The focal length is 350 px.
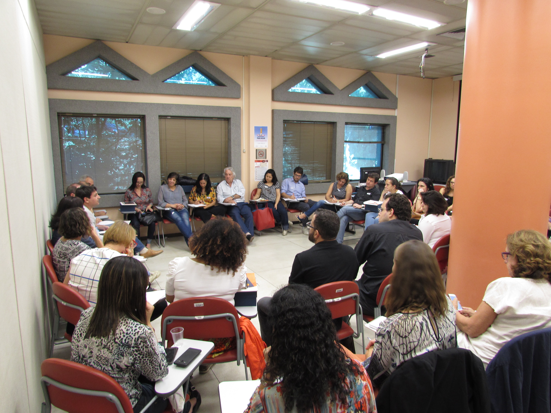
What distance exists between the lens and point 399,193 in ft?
10.4

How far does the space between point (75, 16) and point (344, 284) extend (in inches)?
183

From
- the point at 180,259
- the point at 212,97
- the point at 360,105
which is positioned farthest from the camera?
the point at 360,105

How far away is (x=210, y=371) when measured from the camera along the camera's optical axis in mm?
2545

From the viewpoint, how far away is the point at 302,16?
14.6ft

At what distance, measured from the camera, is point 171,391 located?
1.44 metres

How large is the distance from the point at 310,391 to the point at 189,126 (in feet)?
19.5

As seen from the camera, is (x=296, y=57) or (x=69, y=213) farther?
(x=296, y=57)

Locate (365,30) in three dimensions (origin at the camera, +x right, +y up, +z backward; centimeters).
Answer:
(127, 250, -501)

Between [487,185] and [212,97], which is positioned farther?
[212,97]

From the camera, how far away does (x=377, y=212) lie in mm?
5504

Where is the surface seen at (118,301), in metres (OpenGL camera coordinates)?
(-0.66, -0.40, -1.49)

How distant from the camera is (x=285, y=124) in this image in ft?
23.7

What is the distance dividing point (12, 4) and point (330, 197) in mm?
5238

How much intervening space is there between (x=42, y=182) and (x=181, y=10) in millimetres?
2505

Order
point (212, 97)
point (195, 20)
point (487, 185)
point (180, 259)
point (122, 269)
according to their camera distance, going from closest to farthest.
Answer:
point (122, 269) → point (180, 259) → point (487, 185) → point (195, 20) → point (212, 97)

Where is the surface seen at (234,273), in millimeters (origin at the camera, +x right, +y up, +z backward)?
(-257, -415, -2195)

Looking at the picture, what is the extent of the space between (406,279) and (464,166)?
1694 mm

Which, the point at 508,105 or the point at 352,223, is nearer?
the point at 508,105

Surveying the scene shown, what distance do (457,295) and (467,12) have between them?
242 cm

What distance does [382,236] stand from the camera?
275 cm

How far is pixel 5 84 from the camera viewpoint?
178 cm

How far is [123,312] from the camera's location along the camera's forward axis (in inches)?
59.0
